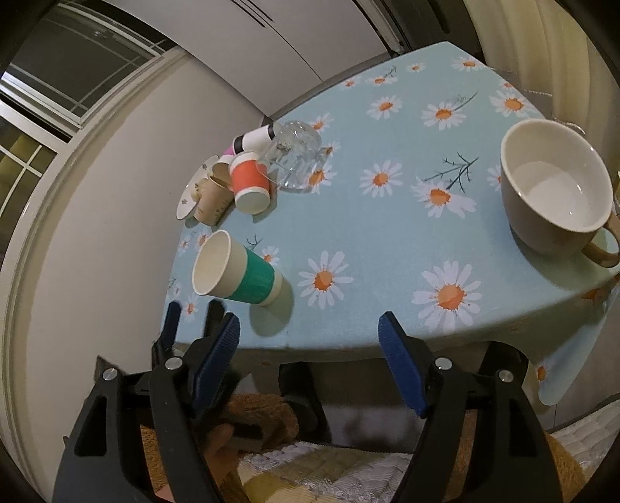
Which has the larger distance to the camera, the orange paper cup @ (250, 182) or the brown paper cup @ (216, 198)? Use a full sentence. Seen from the camera, of the orange paper cup @ (250, 182) and the brown paper cup @ (216, 198) the further one is the brown paper cup.
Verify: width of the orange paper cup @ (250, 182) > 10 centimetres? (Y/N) N
